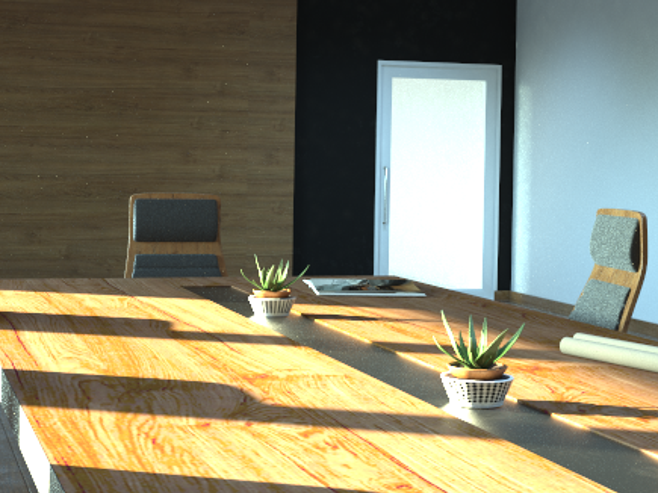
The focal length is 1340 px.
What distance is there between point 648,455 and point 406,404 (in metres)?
0.55

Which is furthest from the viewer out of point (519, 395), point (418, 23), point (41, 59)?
point (418, 23)

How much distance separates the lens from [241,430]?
240 cm

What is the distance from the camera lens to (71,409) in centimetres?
256

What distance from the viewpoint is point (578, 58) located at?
36.6 ft

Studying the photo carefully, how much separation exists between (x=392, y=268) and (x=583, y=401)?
9294 millimetres

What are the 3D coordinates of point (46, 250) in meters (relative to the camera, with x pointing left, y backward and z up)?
(2.33, -10.97, -0.03)

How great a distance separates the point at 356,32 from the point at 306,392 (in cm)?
924

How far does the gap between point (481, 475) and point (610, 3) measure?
9.09m

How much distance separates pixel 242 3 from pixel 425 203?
8.05 ft

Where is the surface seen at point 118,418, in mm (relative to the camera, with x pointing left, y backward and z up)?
(389, -2483, -317)

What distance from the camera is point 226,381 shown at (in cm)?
291

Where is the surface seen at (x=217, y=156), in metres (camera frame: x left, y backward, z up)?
(0.95, -11.36, 0.77)

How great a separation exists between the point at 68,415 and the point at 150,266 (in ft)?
10.5

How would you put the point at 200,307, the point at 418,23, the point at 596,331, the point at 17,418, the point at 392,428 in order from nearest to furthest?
the point at 392,428 → the point at 17,418 → the point at 596,331 → the point at 200,307 → the point at 418,23

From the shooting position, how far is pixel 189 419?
2.49 m

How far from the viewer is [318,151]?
11.7 metres

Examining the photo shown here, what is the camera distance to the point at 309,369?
122 inches

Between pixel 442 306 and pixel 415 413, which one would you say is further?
pixel 442 306

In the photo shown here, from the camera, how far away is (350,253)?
11.9 metres

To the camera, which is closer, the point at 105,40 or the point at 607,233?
the point at 607,233

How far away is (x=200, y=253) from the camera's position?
228 inches
